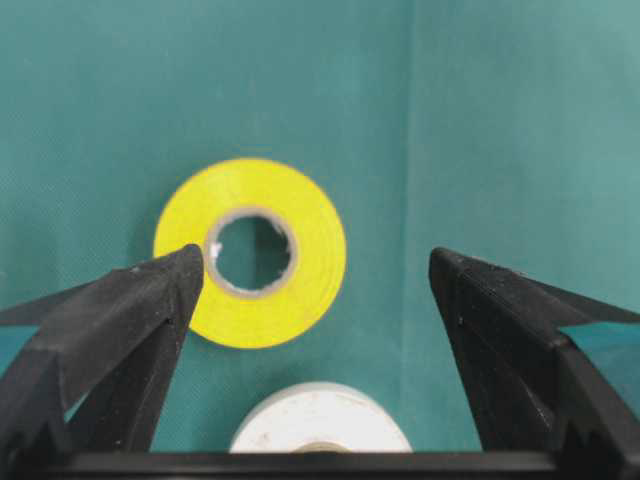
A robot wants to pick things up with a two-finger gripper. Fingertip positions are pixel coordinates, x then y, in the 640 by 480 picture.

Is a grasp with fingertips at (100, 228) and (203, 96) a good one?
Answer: No

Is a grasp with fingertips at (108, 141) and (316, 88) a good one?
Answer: No

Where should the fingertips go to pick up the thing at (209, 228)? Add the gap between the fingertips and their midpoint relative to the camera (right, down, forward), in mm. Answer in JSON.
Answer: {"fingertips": [[148, 282], [356, 221]], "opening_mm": 90, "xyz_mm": [-23, 7, 264]}

